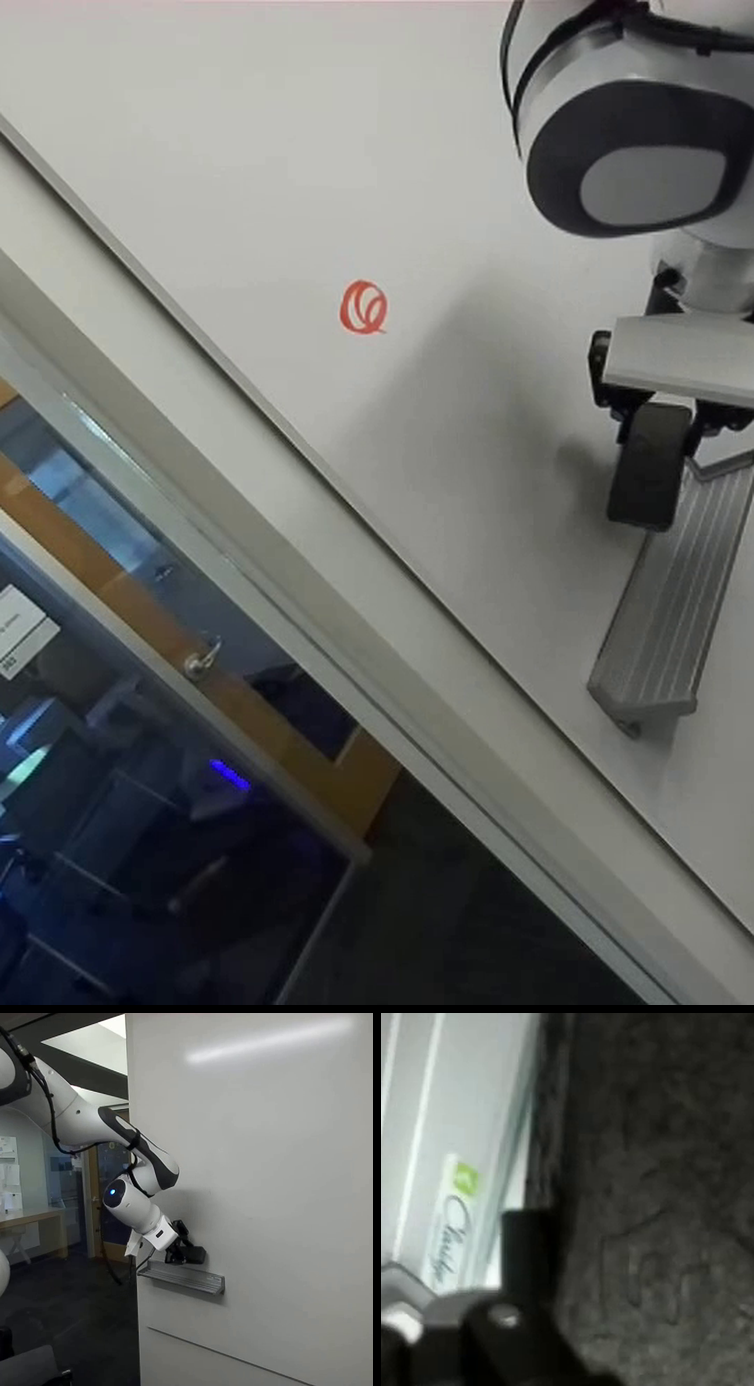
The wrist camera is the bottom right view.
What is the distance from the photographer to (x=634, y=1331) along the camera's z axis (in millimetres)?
163

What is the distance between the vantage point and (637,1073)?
0.141m

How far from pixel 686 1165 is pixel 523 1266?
3.1 cm

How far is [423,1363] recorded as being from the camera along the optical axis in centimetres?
12.1

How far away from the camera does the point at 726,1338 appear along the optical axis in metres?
0.166

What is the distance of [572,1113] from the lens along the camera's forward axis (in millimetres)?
143

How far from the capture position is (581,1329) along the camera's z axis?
0.530ft

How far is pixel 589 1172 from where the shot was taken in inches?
5.81

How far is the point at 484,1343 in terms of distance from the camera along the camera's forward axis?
0.117 meters

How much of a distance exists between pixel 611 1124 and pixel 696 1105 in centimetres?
1.4

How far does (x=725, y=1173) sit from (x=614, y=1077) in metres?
0.025

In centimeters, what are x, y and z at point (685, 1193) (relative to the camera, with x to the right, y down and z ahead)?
(1.9, -0.1, 15.2)

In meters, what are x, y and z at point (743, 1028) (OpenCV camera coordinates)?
(0.026, -0.026, 0.139)

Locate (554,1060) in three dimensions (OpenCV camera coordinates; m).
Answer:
(-0.002, -0.022, 0.144)

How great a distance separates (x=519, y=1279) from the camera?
0.456 feet
